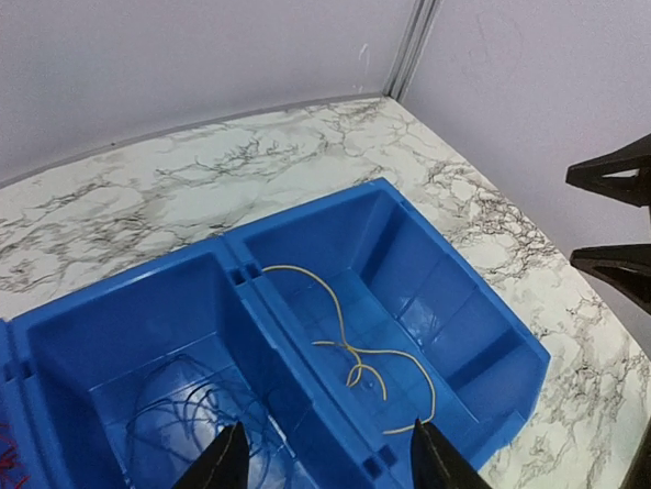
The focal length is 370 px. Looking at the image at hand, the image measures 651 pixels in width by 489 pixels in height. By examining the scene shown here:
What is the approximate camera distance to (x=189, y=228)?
14.91 inches

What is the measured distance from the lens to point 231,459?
3.01 inches

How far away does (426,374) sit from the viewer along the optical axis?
32.0 cm

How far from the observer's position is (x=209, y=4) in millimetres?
396

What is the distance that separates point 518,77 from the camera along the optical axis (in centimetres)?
50.7

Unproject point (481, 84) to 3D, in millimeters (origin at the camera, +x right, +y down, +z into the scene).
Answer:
(272, -281, 569)

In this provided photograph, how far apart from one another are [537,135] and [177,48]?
554 mm

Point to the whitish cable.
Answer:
(349,348)

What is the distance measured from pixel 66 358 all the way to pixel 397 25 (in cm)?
69.6

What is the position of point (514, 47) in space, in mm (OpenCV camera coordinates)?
(306, -321, 493)

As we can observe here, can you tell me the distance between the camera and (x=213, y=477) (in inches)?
2.56

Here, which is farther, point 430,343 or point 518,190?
point 518,190

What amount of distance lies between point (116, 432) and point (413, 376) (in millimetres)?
259

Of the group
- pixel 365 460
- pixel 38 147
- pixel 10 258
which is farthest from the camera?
pixel 38 147

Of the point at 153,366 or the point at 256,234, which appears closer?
the point at 256,234

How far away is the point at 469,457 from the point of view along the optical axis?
23.2 centimetres

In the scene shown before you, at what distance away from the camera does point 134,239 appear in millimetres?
354

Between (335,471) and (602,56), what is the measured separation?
0.593 m
